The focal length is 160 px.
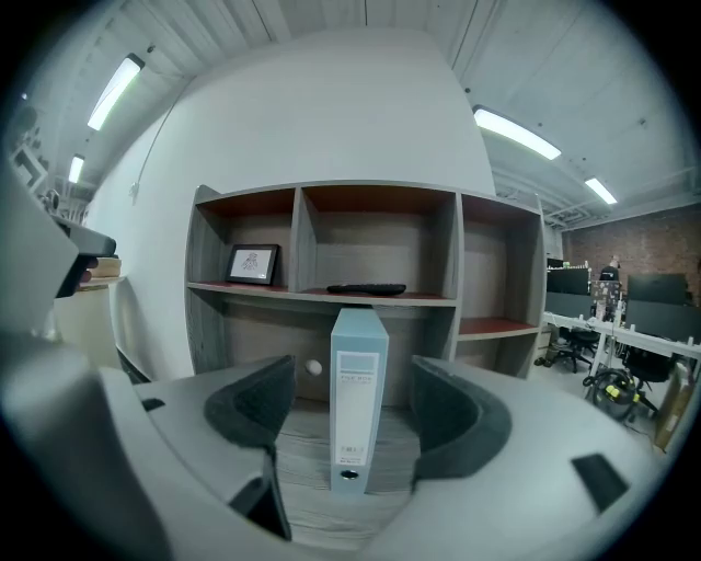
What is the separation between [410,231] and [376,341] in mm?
327

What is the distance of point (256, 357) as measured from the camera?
0.429m

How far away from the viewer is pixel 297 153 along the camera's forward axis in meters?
0.429

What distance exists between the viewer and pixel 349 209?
0.390 metres

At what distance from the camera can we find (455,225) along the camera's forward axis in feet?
0.894

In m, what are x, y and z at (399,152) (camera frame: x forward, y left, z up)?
(0.408, -0.143, 0.367)

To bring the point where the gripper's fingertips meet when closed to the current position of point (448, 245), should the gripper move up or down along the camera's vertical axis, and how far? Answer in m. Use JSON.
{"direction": "up", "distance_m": 0.117}

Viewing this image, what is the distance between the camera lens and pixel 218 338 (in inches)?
16.14

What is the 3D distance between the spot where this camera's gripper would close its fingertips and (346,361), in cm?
5.6

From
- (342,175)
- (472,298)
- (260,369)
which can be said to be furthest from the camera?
(342,175)

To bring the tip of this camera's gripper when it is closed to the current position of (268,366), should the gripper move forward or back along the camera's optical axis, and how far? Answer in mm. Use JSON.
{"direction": "back", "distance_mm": 38}

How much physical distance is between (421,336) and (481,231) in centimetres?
33.1

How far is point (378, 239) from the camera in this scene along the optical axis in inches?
15.86

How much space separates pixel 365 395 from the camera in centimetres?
15.2

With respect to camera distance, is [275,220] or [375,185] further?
[275,220]

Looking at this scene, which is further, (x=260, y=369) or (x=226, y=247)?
(x=226, y=247)

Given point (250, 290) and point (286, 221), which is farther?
point (286, 221)

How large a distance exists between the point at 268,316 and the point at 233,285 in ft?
0.430

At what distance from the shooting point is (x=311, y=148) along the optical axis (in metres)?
0.426

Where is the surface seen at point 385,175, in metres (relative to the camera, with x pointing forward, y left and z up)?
(0.411, -0.096, 0.283)

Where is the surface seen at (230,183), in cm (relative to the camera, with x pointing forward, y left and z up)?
(44.9, 41.0, 32.4)

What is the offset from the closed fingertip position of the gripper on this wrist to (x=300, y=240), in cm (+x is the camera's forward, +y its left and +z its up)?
(20.0, 8.8, 12.5)

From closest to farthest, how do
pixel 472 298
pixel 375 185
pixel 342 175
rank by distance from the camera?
pixel 375 185 → pixel 472 298 → pixel 342 175

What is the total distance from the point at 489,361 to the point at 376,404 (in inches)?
17.97

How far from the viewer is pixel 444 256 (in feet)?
1.052

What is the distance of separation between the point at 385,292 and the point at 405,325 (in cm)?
15.5

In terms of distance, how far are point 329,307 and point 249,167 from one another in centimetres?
53.0
